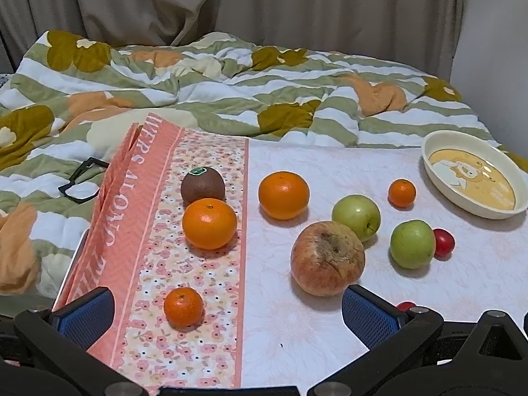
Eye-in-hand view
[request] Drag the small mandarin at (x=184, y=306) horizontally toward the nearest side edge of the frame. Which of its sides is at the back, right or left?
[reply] right
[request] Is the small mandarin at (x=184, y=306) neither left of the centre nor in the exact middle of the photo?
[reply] no
